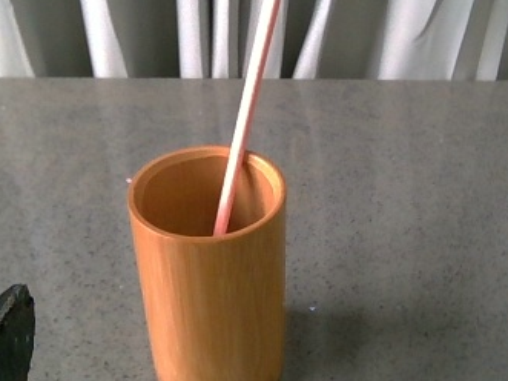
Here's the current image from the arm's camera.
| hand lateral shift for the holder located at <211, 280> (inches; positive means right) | -0.8 |
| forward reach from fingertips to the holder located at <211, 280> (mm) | 147 |
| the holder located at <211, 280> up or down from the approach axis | down |
